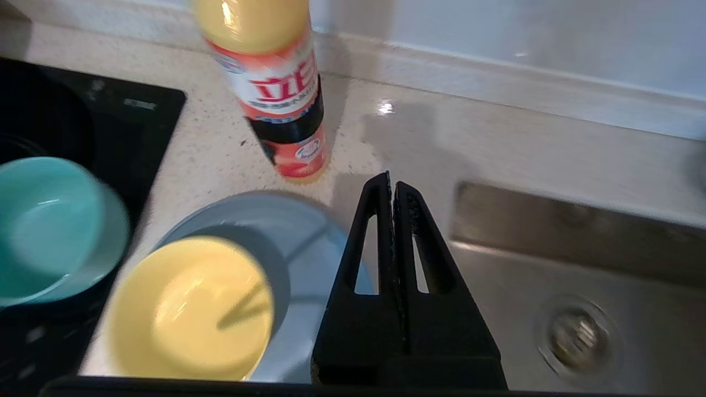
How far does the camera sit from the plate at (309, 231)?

323mm.

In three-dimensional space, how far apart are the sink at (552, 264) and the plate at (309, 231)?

401mm.

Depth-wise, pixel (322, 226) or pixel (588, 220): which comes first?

Pixel (322, 226).

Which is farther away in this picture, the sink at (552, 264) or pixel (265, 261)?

The sink at (552, 264).

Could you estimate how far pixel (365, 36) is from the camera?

365mm.

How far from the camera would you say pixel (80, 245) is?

306mm.

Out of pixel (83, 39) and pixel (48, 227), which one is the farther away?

Pixel (83, 39).

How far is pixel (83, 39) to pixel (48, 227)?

217mm.

